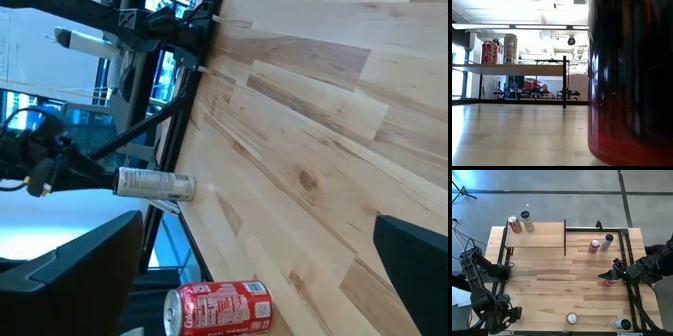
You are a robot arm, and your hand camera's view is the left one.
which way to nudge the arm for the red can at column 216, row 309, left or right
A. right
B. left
B
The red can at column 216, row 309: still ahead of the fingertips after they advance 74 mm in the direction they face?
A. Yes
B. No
A
